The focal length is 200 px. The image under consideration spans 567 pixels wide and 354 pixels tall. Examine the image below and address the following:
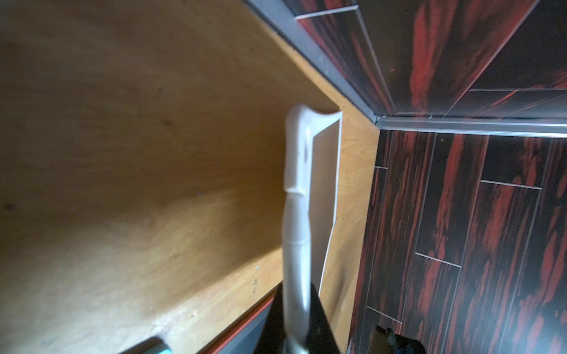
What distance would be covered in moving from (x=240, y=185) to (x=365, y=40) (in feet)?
0.602

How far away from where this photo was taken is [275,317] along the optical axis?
71 millimetres

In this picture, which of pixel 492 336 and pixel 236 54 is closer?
pixel 236 54

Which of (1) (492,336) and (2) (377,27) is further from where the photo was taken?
(1) (492,336)

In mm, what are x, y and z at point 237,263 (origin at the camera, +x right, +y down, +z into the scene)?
(-32, 57, 142)

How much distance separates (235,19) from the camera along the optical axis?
11.8 cm

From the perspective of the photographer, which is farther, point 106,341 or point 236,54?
point 236,54

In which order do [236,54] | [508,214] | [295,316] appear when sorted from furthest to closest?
[508,214] > [236,54] > [295,316]

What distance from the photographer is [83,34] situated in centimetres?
6.8

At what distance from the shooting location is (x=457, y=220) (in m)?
0.552

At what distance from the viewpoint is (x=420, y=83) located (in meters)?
0.300

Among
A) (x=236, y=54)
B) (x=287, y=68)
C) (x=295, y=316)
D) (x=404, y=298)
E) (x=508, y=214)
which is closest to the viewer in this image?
(x=295, y=316)

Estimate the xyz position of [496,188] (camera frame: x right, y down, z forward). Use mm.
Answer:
(560, 29, 508)

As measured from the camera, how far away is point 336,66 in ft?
0.845

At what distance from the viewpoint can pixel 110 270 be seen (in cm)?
8.2

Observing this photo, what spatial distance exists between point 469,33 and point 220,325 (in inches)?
11.50

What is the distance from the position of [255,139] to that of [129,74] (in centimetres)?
7.5

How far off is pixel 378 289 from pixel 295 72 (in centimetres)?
72.9

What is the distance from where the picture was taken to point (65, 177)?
2.68 inches

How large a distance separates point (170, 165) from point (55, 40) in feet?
0.162

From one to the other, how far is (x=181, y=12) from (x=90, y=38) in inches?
1.56

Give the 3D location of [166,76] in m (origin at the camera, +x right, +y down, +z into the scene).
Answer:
(-0.051, -0.041, 0.090)

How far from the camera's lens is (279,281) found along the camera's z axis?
199 mm
